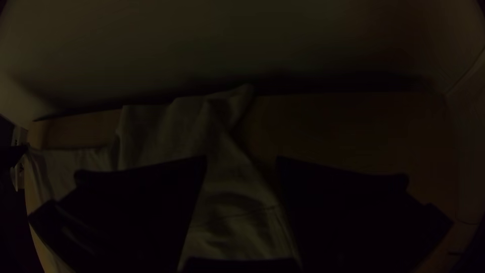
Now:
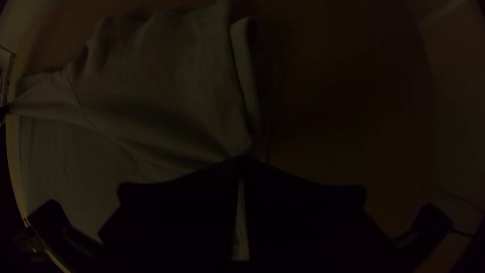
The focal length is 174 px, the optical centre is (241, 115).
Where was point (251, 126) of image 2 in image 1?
moved
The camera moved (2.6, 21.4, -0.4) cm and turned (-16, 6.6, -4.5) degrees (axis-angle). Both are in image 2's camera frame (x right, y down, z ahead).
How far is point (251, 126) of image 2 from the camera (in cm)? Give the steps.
Match in image 1: it moved, so can't triangulate
Estimated depth ≈ 11.0 cm
